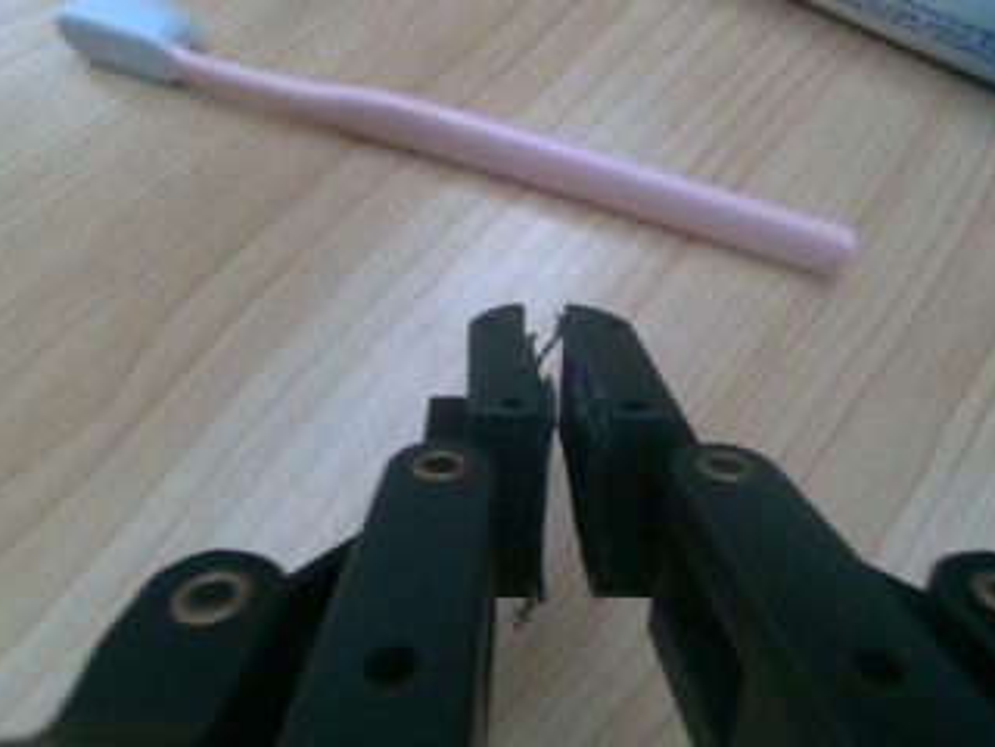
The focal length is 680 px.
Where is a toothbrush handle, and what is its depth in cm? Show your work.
Position in the image: (396, 119)
Opposite edges: (168, 50), (850, 255)
Size in the image = sqrt((850 - 168)^2 + (255 - 50)^2) = 712 px
Physical size: about 16.2 cm
Depth = focal length * physical size / size in the image = 680 * 16.2 / 712 = 15.5 cm
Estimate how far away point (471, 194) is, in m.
0.16
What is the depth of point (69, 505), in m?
0.13
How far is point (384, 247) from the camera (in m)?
0.15
